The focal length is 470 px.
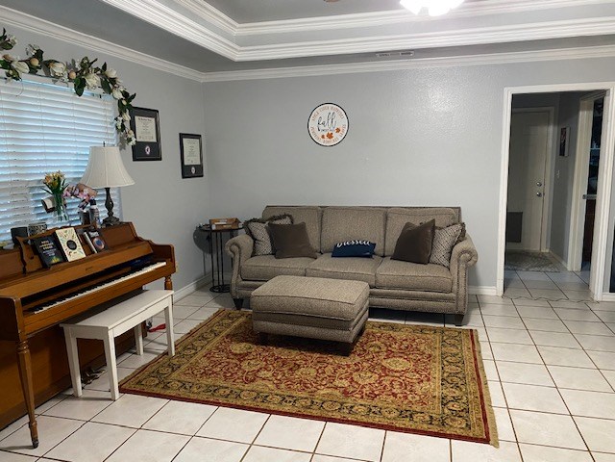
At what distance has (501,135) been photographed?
463 cm

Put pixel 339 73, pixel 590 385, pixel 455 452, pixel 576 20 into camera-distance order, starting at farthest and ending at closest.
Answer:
pixel 339 73, pixel 576 20, pixel 590 385, pixel 455 452

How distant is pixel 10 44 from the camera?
2.87 meters

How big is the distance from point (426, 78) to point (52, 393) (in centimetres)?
416

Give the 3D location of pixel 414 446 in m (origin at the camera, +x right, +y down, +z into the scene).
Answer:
(0.55, 1.10, 2.43)

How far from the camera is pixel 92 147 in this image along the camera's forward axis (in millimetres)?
3455

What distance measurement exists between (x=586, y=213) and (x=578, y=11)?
2793 millimetres

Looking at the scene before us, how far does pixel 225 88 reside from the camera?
533 cm

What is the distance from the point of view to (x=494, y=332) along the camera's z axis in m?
3.89

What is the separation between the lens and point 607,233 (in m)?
4.53

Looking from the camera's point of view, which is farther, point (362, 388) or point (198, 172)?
point (198, 172)

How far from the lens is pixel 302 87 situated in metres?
5.10

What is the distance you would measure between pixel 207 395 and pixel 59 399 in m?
0.93

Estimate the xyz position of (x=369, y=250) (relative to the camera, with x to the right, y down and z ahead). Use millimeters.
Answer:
(596, 189, 4562)

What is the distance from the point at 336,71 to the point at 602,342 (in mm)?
3450

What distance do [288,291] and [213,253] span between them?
7.53 feet

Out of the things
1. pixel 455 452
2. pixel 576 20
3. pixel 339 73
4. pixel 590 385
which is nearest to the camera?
pixel 455 452

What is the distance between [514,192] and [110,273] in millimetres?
5761

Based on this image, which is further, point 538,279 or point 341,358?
point 538,279

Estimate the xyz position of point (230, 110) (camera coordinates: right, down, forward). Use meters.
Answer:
(-0.88, -1.37, 5.38)

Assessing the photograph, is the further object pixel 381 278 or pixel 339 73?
pixel 339 73

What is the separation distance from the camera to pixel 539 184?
6.77 meters

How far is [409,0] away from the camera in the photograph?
260cm
